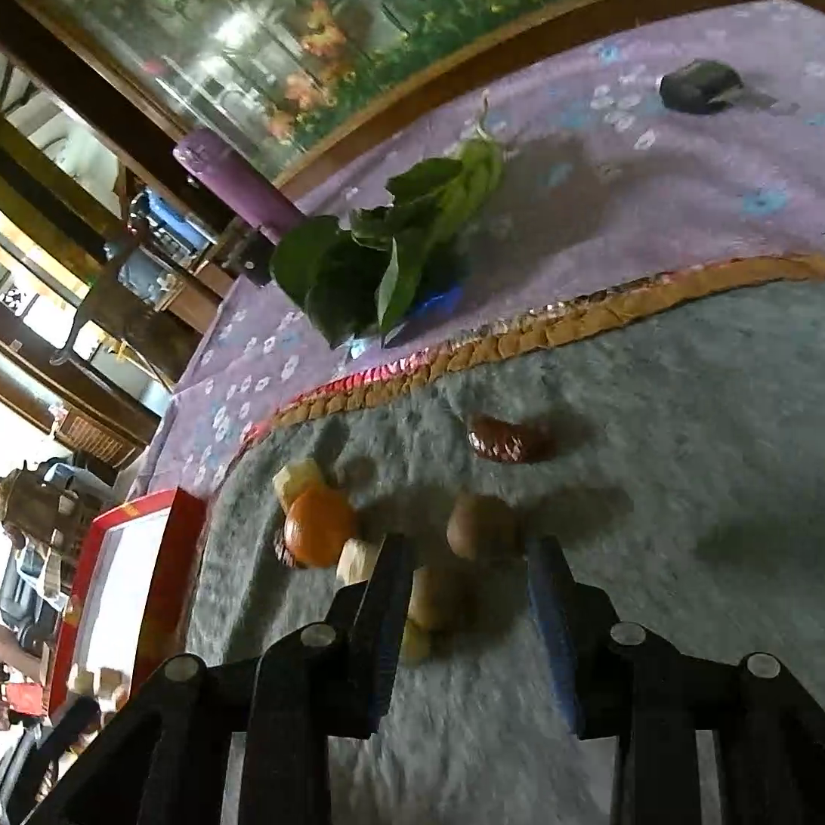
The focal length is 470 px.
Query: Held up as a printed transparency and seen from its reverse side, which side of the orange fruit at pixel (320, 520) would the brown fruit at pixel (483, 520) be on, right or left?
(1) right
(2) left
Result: (2)
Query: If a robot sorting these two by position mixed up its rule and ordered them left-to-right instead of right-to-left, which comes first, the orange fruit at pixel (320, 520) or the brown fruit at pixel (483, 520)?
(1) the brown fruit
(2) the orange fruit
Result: (2)
